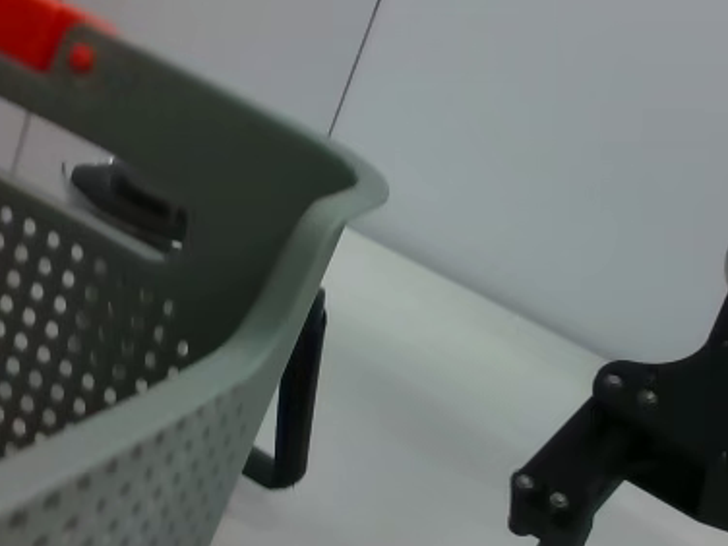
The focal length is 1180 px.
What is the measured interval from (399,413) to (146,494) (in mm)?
397

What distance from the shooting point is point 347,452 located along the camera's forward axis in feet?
1.967

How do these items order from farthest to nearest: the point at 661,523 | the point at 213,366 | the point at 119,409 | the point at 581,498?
the point at 661,523, the point at 581,498, the point at 213,366, the point at 119,409

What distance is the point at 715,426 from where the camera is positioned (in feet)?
1.227

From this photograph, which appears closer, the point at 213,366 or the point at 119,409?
the point at 119,409

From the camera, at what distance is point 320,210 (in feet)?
0.958

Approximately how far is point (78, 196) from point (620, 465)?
0.232 m

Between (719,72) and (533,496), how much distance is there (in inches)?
21.13

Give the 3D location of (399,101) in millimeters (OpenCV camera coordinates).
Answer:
(28, -136, 943)

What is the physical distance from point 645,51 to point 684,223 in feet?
0.418

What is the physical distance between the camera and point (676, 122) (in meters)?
0.855

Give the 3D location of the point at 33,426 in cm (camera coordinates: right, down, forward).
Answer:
(-11.7, 5.5, 42.0)

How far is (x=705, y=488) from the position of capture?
0.370 metres

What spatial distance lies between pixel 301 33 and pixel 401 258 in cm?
20.0

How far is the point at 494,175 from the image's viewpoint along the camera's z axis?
91.8cm

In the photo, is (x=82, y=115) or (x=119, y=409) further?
(x=82, y=115)

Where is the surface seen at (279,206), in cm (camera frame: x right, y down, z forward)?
(-2.6, -2.1, 36.8)

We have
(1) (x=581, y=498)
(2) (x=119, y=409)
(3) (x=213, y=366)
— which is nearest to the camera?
(2) (x=119, y=409)

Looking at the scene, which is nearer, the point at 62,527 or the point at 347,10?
the point at 62,527

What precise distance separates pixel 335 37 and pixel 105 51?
574mm

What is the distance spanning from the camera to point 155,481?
27.9 centimetres

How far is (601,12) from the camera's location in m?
0.867

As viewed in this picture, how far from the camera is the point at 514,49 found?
2.946ft
